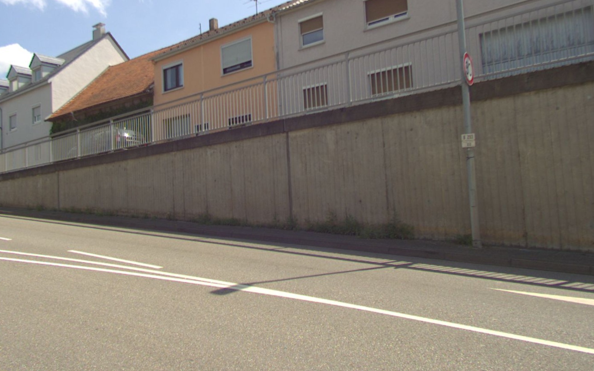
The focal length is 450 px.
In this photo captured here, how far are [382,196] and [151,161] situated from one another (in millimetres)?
8044

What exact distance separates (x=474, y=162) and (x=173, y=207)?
28.8 feet

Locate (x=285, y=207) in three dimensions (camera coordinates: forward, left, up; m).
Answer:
(11.41, 0.33, -0.55)

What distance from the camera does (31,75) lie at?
32918 millimetres

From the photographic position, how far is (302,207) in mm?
11119

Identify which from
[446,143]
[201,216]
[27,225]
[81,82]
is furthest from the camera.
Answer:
[81,82]

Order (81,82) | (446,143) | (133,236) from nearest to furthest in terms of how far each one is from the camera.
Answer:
1. (446,143)
2. (133,236)
3. (81,82)

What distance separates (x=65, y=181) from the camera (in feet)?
57.9

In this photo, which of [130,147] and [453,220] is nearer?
[453,220]

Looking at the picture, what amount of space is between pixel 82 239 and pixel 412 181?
8.35 metres

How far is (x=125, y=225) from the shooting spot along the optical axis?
1341 centimetres

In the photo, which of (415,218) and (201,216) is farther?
(201,216)

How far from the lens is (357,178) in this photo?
33.8 feet

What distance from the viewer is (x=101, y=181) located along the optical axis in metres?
16.1

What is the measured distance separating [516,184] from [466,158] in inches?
37.6

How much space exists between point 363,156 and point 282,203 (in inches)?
96.4

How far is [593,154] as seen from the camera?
800 centimetres

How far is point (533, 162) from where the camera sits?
843 centimetres

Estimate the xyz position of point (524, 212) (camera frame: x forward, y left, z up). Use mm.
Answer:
(8546, -3982, -458)

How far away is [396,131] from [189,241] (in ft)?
17.3

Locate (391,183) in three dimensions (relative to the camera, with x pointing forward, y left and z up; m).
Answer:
(9.88, -1.97, 0.05)

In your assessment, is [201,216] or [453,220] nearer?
[453,220]

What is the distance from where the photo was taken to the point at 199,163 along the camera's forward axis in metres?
13.2
